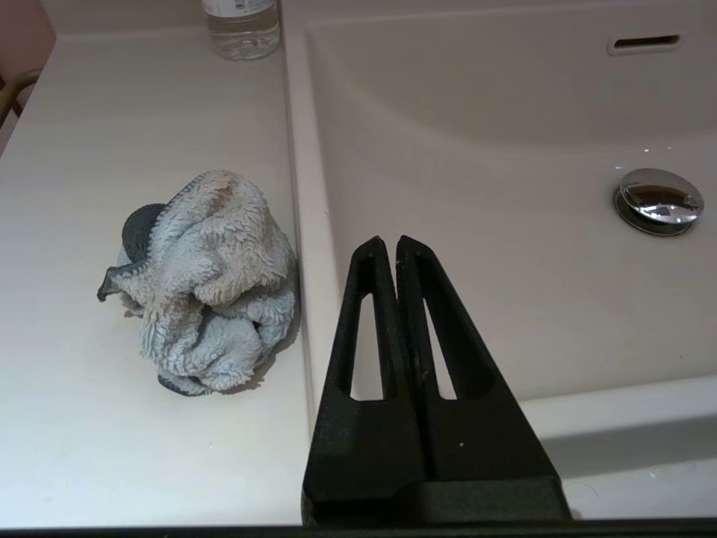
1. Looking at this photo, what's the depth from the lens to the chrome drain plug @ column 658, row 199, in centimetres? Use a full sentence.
The distance from the camera to the chrome drain plug @ column 658, row 199 is 36.3 cm.
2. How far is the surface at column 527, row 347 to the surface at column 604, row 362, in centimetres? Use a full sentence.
Measured point to point, the surface at column 527, row 347 and the surface at column 604, row 362 are 4.3 cm apart.
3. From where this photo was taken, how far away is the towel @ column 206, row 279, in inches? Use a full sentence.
The towel @ column 206, row 279 appears at a camera distance of 8.2 in.
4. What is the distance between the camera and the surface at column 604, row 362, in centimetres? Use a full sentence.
The surface at column 604, row 362 lies at roughly 28.1 cm from the camera.
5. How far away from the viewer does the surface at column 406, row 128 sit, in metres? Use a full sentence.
The distance between the lens and the surface at column 406, row 128 is 0.428 m.
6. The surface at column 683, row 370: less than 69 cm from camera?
Yes.
